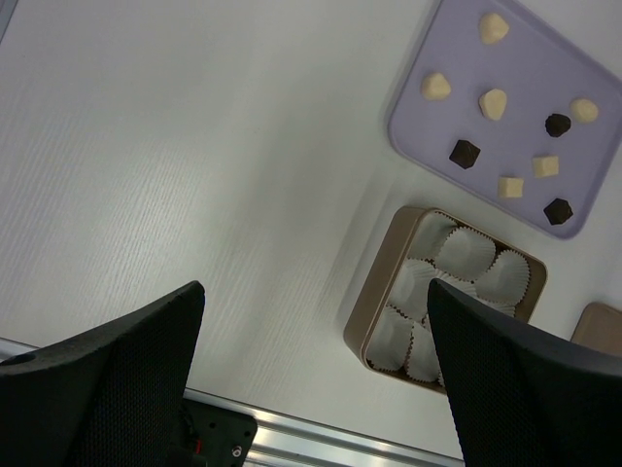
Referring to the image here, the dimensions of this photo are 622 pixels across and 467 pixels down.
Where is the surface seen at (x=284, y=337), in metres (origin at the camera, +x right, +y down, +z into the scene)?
(-0.036, 0.115, 0.428)

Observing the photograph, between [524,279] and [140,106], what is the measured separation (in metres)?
0.470

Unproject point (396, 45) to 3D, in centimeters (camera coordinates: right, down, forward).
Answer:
(8.8, -21.0, 42.1)

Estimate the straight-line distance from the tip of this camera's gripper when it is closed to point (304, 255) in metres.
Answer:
0.274

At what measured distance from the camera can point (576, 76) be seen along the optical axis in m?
0.483

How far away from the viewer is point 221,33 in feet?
1.229

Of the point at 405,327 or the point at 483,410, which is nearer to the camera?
the point at 483,410

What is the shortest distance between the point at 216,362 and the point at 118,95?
11.26 inches

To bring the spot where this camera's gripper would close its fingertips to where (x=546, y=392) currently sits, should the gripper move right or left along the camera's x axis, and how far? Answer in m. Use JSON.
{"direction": "right", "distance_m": 0.046}

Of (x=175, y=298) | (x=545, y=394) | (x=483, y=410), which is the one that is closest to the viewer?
(x=545, y=394)

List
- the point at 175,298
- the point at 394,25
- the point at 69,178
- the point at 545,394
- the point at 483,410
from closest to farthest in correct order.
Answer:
the point at 545,394
the point at 483,410
the point at 175,298
the point at 69,178
the point at 394,25

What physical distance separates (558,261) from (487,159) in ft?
0.596

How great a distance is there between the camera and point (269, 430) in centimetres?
43.6

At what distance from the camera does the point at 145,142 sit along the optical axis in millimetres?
369

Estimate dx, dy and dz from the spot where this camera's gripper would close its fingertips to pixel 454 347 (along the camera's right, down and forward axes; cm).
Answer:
(4.5, 1.7, -3.0)

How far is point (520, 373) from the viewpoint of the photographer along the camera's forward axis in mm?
81

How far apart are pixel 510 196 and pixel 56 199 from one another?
1.622 feet

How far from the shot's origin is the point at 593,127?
0.499m

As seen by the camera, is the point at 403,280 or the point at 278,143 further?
the point at 403,280

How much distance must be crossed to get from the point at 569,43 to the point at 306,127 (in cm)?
35.6

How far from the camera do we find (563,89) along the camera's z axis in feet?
1.576

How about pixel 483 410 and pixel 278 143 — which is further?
pixel 278 143

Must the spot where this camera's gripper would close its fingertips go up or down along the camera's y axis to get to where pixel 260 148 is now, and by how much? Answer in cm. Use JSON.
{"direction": "up", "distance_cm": 10.8}

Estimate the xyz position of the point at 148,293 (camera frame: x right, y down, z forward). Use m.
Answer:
(-0.171, 0.059, 0.386)

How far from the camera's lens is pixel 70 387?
0.227 feet

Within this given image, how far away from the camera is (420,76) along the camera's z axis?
43.0 centimetres

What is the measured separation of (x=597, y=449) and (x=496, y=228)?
0.459 meters
